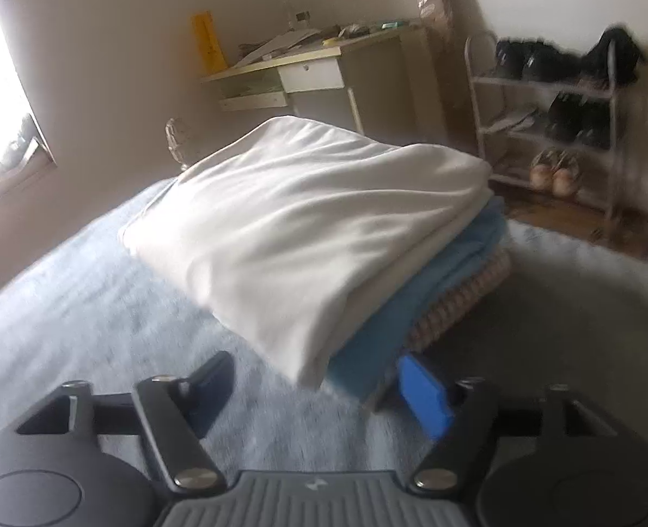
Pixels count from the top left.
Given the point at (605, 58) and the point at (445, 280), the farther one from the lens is the point at (605, 58).
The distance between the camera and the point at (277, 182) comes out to 0.31 metres.
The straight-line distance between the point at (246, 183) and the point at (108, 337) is 0.32 metres.
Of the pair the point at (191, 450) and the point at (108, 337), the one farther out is the point at (108, 337).
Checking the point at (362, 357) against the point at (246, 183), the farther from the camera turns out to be the point at (246, 183).
